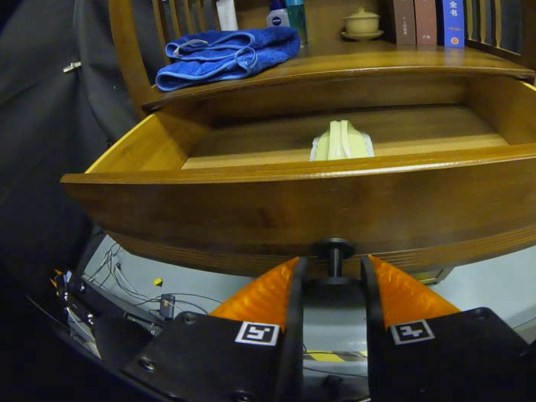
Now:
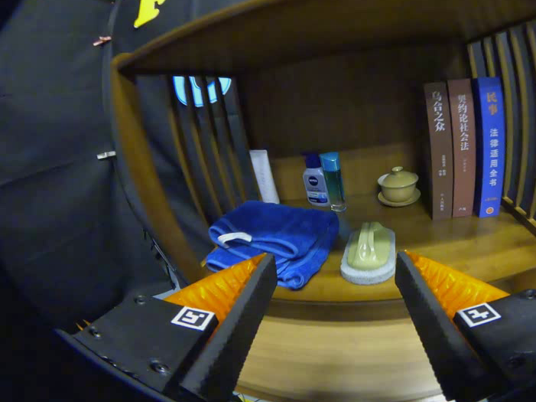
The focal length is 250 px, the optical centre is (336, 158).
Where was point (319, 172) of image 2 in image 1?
[283, 12]
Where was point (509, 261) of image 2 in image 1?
[481, 63]
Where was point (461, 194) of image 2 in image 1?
[423, 22]
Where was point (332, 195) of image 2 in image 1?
[295, 27]
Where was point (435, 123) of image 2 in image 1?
out of view
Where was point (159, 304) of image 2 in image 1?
on the gripper
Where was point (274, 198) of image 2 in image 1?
hidden
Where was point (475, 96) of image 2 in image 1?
out of view
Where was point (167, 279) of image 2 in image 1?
hidden
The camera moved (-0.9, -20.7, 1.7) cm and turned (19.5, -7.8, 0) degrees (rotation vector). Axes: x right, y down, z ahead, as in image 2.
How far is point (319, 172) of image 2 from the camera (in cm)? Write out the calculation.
In image 1: (283, 12)
Lens distortion: too large to triangulate
Depth ≈ 50.9 cm
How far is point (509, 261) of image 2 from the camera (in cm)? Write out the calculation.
In image 1: (481, 63)
Lens distortion: too large to triangulate
Depth ≈ 24.6 cm
